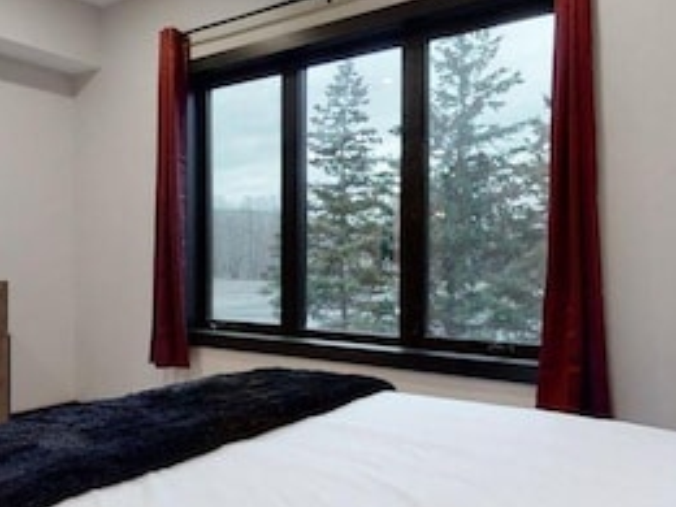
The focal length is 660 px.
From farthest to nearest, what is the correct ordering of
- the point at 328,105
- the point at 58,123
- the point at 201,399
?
the point at 58,123
the point at 328,105
the point at 201,399

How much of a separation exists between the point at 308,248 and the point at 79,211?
70.8 inches

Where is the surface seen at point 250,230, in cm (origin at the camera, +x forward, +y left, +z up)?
(375, 52, 13)

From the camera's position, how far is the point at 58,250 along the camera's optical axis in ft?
13.9

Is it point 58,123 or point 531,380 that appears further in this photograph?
point 58,123

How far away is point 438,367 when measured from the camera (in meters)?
2.89

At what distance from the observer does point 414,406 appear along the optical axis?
1.96 m

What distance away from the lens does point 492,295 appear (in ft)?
9.52

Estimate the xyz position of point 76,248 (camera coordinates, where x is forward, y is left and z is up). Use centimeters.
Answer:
(432, 179, 3)

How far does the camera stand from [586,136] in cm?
250

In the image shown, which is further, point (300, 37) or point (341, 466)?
point (300, 37)

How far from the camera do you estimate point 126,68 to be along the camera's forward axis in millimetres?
4026

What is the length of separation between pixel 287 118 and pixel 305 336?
1.18m

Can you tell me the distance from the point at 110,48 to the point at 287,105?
1.40 m

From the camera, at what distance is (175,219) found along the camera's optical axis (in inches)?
143

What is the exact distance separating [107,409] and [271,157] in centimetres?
220

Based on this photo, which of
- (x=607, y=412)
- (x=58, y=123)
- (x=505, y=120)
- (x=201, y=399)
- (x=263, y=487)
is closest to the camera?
(x=263, y=487)

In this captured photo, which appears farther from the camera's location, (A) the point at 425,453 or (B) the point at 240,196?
(B) the point at 240,196

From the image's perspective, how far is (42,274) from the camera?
4151mm

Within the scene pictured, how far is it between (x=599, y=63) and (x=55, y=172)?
331 centimetres

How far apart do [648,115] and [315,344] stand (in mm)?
1778

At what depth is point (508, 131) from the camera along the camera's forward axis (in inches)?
113

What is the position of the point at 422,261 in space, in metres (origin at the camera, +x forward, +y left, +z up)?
(3.07, -0.37, -0.04)
